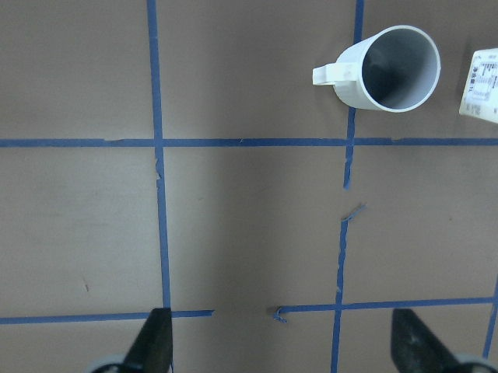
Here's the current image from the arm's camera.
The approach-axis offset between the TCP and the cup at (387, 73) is 11.7 in.
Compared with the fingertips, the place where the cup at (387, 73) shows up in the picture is higher.
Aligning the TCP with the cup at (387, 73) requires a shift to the right.
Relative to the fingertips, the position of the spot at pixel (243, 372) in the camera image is lower.
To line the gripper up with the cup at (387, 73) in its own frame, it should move 6.1 in to the right and 6.6 in up.
